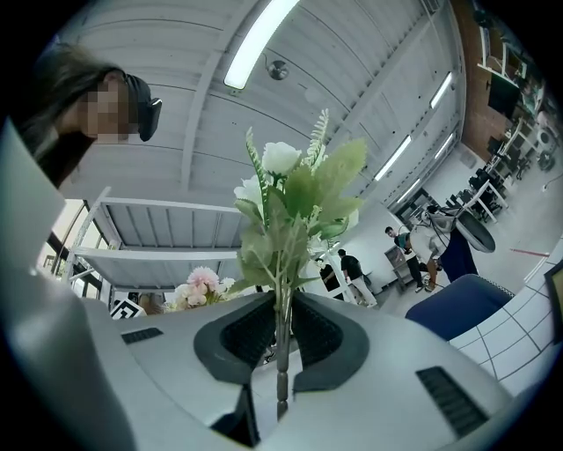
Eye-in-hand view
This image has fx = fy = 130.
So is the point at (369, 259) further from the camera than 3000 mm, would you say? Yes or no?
yes
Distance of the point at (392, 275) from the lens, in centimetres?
Close to 346.5 cm.
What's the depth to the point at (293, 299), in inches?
The depth is 3.8 in.
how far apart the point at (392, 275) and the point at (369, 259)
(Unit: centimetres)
About 97.7 cm apart.
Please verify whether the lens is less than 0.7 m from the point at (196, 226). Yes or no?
no
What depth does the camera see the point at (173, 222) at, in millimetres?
It's about 968 mm away.
